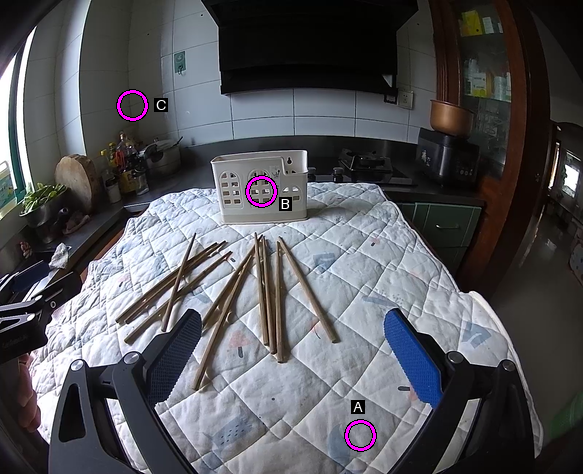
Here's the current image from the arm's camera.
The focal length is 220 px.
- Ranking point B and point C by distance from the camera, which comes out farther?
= point C
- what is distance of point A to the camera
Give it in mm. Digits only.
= 147
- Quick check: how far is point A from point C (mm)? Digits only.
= 1647
